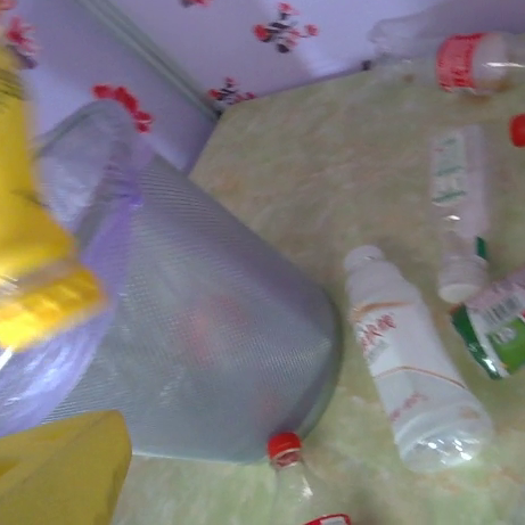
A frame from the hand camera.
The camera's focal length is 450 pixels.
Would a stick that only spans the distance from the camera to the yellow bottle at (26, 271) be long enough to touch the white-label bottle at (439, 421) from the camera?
No.
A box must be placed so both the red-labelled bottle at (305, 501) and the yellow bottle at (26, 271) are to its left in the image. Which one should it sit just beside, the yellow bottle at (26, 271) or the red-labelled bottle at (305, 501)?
The red-labelled bottle.
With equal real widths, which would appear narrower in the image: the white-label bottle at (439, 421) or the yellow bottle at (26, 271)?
The white-label bottle.
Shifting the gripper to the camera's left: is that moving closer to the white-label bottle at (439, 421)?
No.
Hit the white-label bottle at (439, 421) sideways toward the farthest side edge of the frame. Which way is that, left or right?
Left.
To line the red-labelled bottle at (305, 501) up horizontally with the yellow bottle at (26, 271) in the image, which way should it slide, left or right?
Left.
